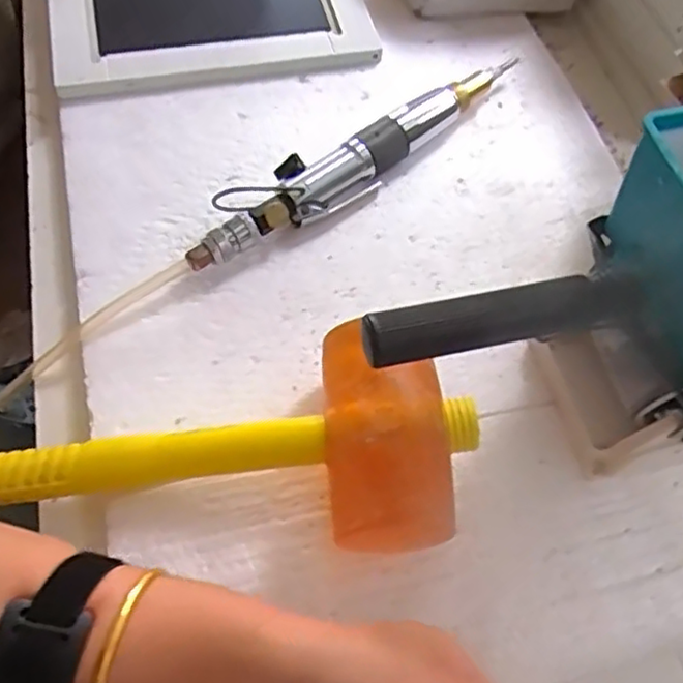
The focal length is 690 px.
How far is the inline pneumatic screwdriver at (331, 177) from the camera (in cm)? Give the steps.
Edge pixels: (212, 202), (520, 60)
Physical size parallel to the image plane ≈ 24.1 cm
Apparent size = √((520 − 212)² + (202 − 60)²) = 339 px
Depth = focal length × physical size / apparent size = 690 × 24.1 / 339 = 49.1 cm
